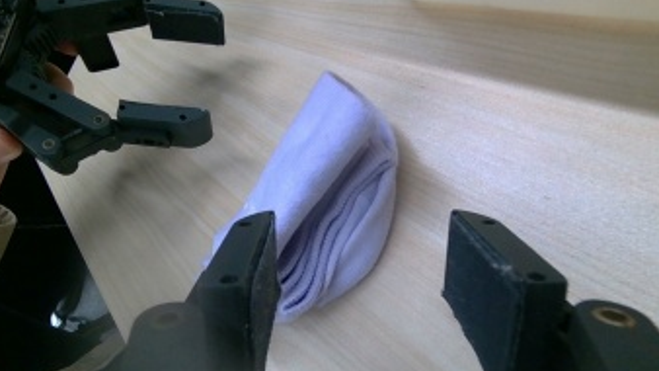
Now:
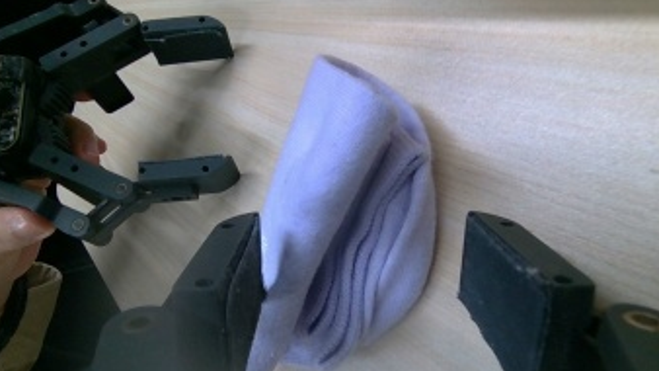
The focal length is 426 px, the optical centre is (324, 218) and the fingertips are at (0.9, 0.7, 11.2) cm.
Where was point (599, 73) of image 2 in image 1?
[524, 125]
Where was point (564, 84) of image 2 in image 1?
[500, 129]
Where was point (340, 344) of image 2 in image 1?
[302, 298]
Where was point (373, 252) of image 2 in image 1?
[341, 229]
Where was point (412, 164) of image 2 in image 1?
[382, 166]
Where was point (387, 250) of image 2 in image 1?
[351, 229]
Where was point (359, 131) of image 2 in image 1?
[348, 130]
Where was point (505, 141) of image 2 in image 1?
[453, 163]
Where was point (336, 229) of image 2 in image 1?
[316, 202]
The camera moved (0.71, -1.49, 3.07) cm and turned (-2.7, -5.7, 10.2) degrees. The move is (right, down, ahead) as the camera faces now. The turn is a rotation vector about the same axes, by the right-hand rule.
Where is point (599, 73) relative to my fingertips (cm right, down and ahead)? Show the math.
Same point in image 1: (524, 125)
Lens distortion: small
Corrected for the turn = (524, 125) rotated by (2.7, 5.7, -10.2) degrees = (558, 58)
Shift in x = 558 − 599 = -41 px
Pixels from centre = 558 − 324 = 234 px
Depth = (focal length × move right − pixels from centre × move ahead) ÷ shift = (426 × 0.71 − 234 × 3.07) ÷ (-41) = (302.46 − 718.38) ÷ (-41) = -415.92 ÷ (-41) = 10.1 cm
Right of the camera = (x − centre x) × depth ÷ focal length = (599 − 324) × 10.1 ÷ 426 = 6.5 cm
Down from the camera = (y − centre y) × depth ÷ focal length = (73 − 218) × 10.1 ÷ 426 = -3.4 cm
Offset = (right, down, depth) − fingertips = (6.5, -3.4, 10.1) − (0.9, 0.7, 11.2) = (5.6, -4.1, -1.1) cm
Would closing now pinch that exact spot? no
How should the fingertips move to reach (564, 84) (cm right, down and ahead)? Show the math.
Same point in image 1: (500, 129)
Lens distortion: small
Corrected for the turn = (500, 129) rotated by (2.7, 5.7, -10.2) degrees = (532, 68)
Shift in x = 532 − 564 = -32 px
Pixels from centre = 532 − 324 = 208 px
Depth = (focal length × move right − pixels from centre × move ahead) ÷ shift = (426 × 0.71 − 208 × 3.07) ÷ (-32) = (302.46 − 638.56) ÷ (-32) = -336.1 ÷ (-32) = 10.5 cm
Right of the camera = (x − centre x) × depth ÷ focal length = (564 − 324) × 10.5 ÷ 426 = 5.9 cm
Down from the camera = (y − centre y) × depth ÷ focal length = (84 − 218) × 10.5 ÷ 426 = -3.3 cm
Offset = (right, down, depth) − fingertips = (5.9, -3.3, 10.5) − (0.9, 0.7, 11.2) = (5.0, -4.0, -0.7) cm
Would closing now pinch that exact spot? no
